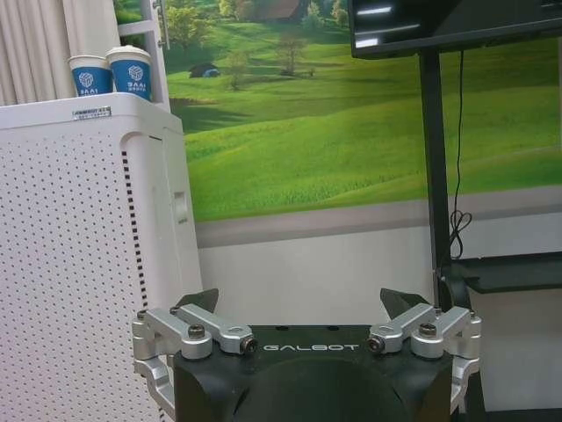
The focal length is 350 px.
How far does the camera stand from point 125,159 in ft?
2.052

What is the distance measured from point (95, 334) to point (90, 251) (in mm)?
162

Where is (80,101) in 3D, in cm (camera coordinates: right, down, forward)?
(-36.0, -20.3, 60.9)

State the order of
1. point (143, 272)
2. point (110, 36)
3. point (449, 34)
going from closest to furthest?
point (143, 272) → point (449, 34) → point (110, 36)

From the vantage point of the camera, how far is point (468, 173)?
1059 mm

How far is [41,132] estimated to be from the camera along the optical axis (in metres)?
0.621

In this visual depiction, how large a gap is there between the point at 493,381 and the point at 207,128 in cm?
123.3

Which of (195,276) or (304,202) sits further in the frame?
(304,202)

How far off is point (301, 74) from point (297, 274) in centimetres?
62.6

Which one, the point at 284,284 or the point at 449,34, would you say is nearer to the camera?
the point at 449,34

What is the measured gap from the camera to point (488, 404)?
1123 mm

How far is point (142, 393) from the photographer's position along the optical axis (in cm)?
65.9

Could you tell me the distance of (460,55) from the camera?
101.5 centimetres

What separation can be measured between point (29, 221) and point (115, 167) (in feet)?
0.646

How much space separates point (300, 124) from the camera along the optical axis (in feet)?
3.512

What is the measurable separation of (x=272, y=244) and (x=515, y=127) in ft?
2.700

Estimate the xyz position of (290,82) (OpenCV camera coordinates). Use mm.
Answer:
(22, -410, 1060)

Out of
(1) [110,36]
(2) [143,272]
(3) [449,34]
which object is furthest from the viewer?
(1) [110,36]

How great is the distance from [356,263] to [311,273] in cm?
15.0

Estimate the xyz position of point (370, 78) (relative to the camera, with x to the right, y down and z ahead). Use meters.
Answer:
(0.264, -0.416, 1.045)

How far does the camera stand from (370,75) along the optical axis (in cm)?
104.4

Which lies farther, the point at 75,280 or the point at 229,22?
the point at 229,22

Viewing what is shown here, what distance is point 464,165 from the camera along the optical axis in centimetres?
105.7
